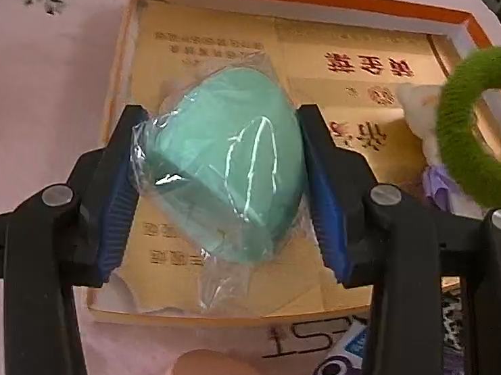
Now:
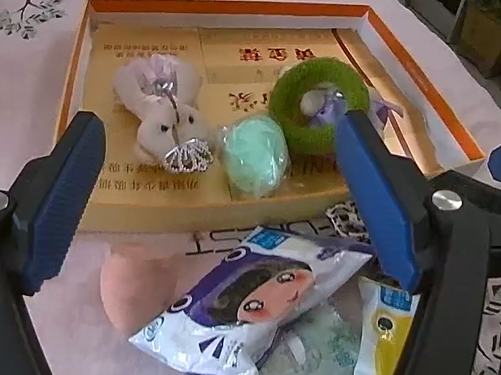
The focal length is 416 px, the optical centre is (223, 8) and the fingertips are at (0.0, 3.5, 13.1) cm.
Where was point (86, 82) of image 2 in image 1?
[130, 84]
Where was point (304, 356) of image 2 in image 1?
out of view
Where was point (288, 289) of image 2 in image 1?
out of view
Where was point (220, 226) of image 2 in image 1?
[304, 317]
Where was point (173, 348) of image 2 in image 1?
out of view
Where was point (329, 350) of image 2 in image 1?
out of view
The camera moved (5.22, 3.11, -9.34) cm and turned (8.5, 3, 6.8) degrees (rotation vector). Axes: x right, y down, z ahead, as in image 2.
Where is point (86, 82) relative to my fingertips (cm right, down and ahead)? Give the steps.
Match in image 1: (130, 84)
Lens distortion: small
With the camera's turn undone = (130, 84) rotated by (-8.5, -3, -6.8) degrees = (116, 164)
Shift in y = 164 - 82 = 82 px
Pixels from centre = 164 - 8 = 156 px
Depth = (focal length * move down - pixels from centre * move ahead) / shift = (416 * 3.11 - 156 * (-9.34)) / 82 = (1293.76 - (-1457.04)) / 82 = 2750.8 / 82 = 33.5 cm
Right of the camera: about -11.6 cm
Down from the camera: about 6.3 cm
Offset = (right, down, depth) - fingertips = (-11.6, 6.3, 33.5) - (0.0, 3.5, 13.1) = (-11.6, 2.8, 20.4) cm
Would closing now pinch that exact spot? no
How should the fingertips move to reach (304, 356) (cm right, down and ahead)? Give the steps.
Match in image 1: out of view, so can't triangulate
Depth by eye: about 14.0 cm
Right of the camera: about 3.8 cm
Down from the camera: about 16.2 cm
Offset = (right, down, depth) - fingertips = (3.8, 16.2, 14.0) - (0.0, 3.5, 13.1) = (3.8, 12.7, 0.9) cm
Would closing now pinch that exact spot? no
